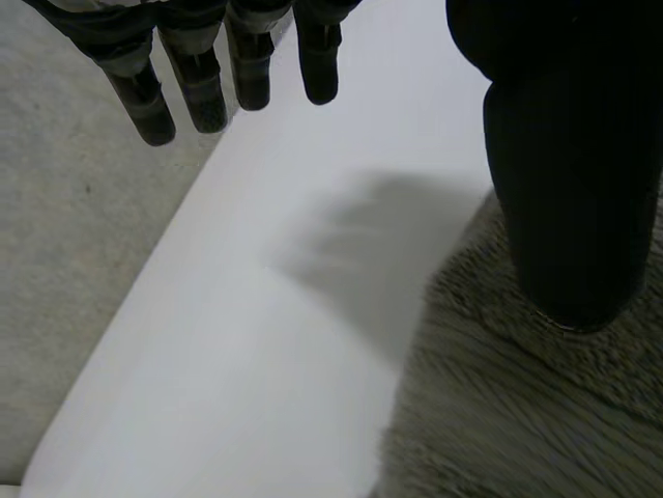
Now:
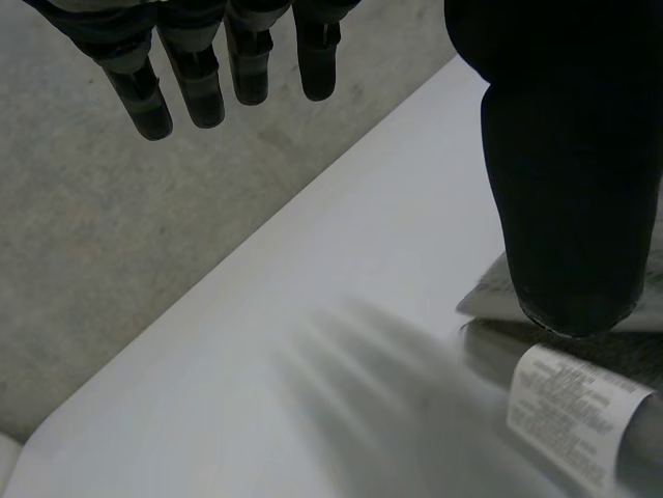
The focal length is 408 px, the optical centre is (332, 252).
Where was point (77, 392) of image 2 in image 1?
[61, 410]
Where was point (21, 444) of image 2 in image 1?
[16, 486]
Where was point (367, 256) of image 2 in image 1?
[392, 135]
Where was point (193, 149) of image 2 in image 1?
[89, 67]
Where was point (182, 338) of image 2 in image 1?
[163, 318]
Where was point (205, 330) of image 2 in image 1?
[188, 301]
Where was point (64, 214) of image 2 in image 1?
out of view
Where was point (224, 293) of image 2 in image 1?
[196, 245]
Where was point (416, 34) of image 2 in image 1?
out of view
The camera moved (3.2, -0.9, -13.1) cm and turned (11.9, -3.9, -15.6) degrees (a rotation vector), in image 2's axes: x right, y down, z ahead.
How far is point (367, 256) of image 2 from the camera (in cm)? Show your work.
In image 1: (392, 135)
Lens distortion: small
Corrected for the turn = (392, 135) rotated by (-11.9, 3.9, 15.6) degrees = (436, 244)
Disparity in x = 436 − 367 = 69 px
Pixels from centre = 436 − 332 = 104 px
Depth = (focal length × move right − pixels from centre × move ahead) / disparity = (408 × 3.2 − 104 × (-13.1)) / 69 = (1305.6 − (-1362.4)) / 69 = 2668 / 69 = 38.7 cm
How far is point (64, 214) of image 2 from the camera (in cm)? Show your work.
In image 1: out of view, so can't triangulate
Depth by eye ≈ 57.6 cm
